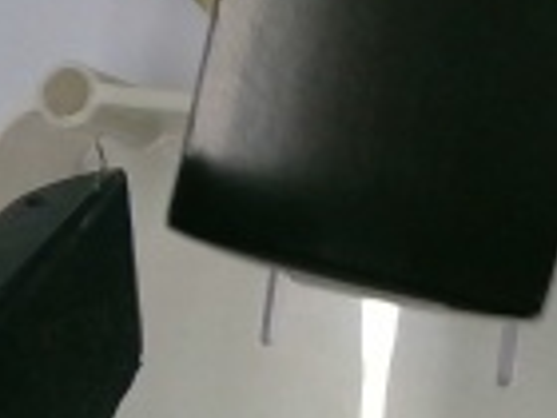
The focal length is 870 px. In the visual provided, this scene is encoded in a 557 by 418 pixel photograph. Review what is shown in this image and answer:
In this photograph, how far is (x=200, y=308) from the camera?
0.243m

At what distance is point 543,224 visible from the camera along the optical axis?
0.358 ft

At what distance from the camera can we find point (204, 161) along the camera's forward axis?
0.396ft

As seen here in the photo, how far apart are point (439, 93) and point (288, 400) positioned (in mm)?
141

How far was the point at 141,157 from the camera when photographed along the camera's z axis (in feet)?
0.822

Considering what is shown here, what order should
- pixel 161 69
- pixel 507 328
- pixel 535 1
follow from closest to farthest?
pixel 535 1 < pixel 507 328 < pixel 161 69

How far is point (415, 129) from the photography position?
11.2 cm

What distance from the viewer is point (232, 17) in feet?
0.390

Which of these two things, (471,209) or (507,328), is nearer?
(471,209)

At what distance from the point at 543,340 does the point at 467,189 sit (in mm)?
117

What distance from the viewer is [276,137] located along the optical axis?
0.117 meters

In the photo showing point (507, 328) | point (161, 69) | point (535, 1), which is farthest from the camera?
point (161, 69)

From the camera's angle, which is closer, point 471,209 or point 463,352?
point 471,209

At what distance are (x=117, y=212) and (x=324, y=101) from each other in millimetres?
35

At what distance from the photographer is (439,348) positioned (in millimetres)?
222

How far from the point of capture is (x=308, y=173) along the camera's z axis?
0.382 ft

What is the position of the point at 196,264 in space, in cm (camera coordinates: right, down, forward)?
(-2.1, 1.5, 24.4)

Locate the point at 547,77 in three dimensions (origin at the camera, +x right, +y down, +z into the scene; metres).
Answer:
(0.035, -0.017, 0.108)

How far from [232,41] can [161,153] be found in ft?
0.435

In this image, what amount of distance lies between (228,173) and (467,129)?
3.3cm

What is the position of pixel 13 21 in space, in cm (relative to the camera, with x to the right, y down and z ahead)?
(-7.8, -5.6, 26.7)

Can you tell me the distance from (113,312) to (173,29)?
0.558 ft
